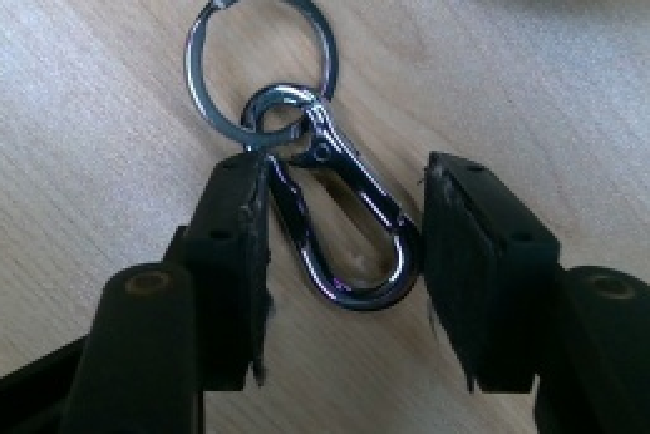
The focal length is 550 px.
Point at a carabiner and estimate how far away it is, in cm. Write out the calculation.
Pixel: (332, 151)
Endpoints: (250, 101), (398, 300)
Size in pixels = √((398 − 250)² + (300 − 101)²) = 248 px
Real size ≈ 5.0 cm
Depth = focal length × real size / size in pixels = 550 × 5.0 / 248 = 11.1 cm
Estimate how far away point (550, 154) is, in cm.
11.1
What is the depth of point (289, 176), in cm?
10.9
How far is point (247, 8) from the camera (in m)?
0.107
